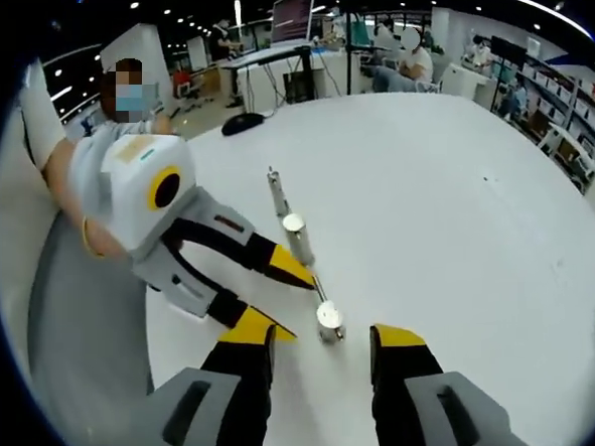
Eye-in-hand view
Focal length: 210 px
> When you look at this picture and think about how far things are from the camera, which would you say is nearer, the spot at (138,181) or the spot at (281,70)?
The spot at (138,181).
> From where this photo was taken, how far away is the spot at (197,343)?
7.1 inches.
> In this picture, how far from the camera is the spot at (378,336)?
3.1 inches.
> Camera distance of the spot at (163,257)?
5.0 inches.
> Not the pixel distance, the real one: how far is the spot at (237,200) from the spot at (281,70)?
72.0 inches.
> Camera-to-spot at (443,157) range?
12.8 inches.
